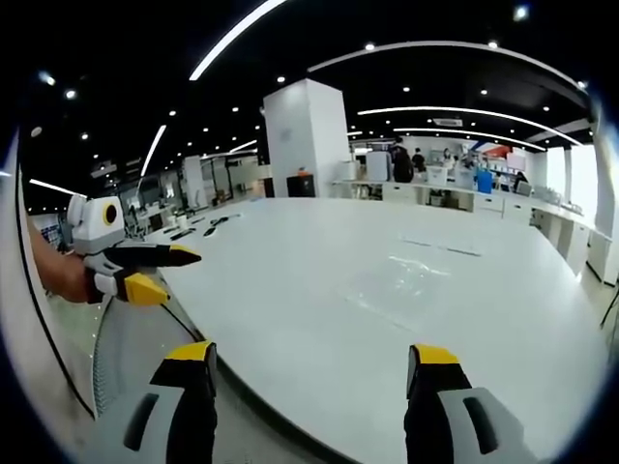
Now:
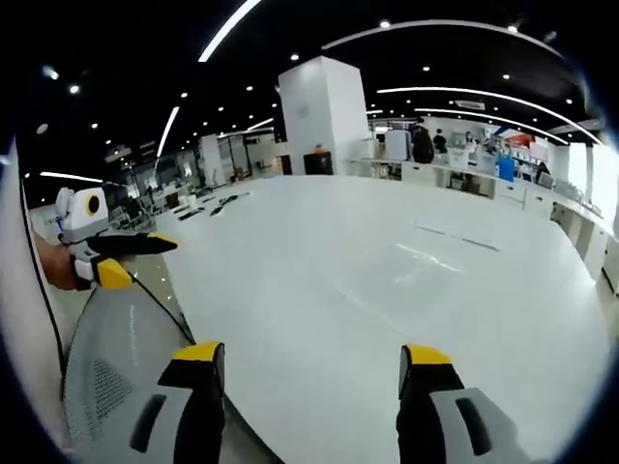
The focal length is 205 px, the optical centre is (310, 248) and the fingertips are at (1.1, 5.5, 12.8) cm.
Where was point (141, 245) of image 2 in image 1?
[164, 257]
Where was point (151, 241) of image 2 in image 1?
[174, 253]
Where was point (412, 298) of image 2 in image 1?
[409, 300]
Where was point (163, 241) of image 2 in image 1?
[187, 253]
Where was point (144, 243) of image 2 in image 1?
[167, 255]
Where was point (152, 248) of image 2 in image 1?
[175, 261]
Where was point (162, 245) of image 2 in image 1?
[186, 257]
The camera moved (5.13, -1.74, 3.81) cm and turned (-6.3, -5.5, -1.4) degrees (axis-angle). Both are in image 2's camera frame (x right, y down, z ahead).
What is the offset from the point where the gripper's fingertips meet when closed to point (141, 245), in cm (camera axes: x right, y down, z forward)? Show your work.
Same point in image 1: (164, 257)
Lens distortion: too large to triangulate
Depth by eye ≈ 21.3 cm
Right of the camera ≈ -23.5 cm
Down from the camera ≈ -0.5 cm
Offset = (right, down, depth) - fingertips = (-23.5, -0.5, 21.3) - (1.1, 5.5, 12.8) = (-24.6, -6.0, 8.5) cm
Between the fingers? no
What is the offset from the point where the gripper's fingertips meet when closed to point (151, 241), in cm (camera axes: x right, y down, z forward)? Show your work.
Same point in image 1: (174, 253)
Lens distortion: too large to triangulate
Depth by eye ≈ 22.0 cm
Right of the camera ≈ -22.0 cm
Down from the camera ≈ -1.0 cm
Offset = (right, down, depth) - fingertips = (-22.0, -1.0, 22.0) - (1.1, 5.5, 12.8) = (-23.1, -6.5, 9.2) cm
Between the fingers? no
